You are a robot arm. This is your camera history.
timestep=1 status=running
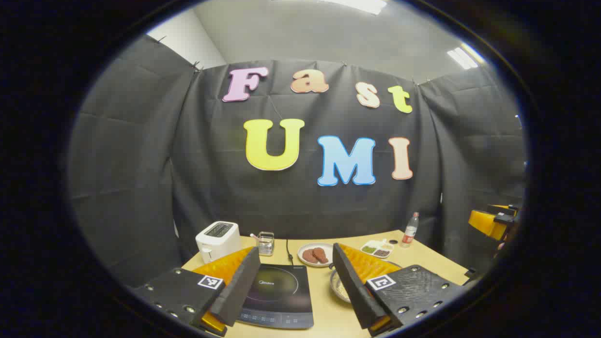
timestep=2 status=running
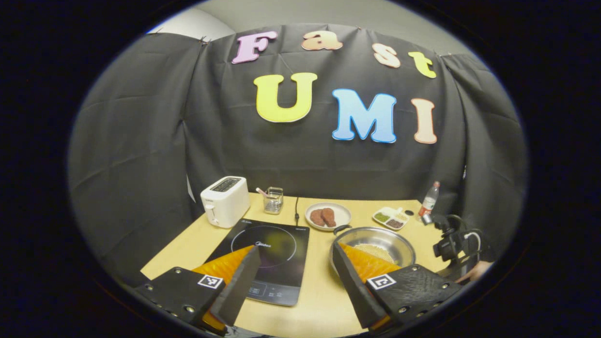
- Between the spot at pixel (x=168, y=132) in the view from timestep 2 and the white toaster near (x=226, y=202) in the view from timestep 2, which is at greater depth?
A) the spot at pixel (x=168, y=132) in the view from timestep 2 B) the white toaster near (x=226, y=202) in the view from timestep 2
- A
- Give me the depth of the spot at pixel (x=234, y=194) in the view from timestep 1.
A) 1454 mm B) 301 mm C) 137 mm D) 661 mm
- D
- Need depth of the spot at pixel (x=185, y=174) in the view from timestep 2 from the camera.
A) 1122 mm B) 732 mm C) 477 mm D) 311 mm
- B
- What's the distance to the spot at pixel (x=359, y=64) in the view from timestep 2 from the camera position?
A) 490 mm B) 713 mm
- A
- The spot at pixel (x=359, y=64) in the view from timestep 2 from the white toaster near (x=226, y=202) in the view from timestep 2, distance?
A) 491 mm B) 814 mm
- B
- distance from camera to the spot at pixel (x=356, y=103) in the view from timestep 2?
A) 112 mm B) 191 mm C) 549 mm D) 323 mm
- C
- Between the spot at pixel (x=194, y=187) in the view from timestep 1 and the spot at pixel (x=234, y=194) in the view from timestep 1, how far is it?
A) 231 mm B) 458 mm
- A
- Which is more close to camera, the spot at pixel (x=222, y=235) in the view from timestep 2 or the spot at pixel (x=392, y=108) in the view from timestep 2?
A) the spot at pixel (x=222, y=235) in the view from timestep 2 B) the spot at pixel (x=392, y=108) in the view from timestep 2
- A
